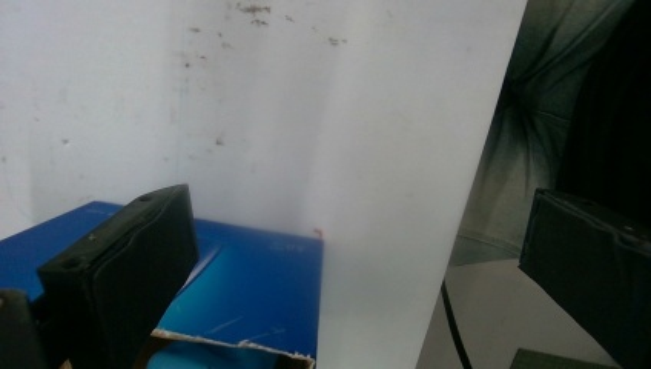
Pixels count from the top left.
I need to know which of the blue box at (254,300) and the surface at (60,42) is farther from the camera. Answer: surface at (60,42)
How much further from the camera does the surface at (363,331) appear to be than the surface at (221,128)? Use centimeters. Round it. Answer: 6
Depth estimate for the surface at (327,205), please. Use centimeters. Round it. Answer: 34
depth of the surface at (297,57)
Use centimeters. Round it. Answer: 30
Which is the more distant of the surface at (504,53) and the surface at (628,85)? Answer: surface at (628,85)
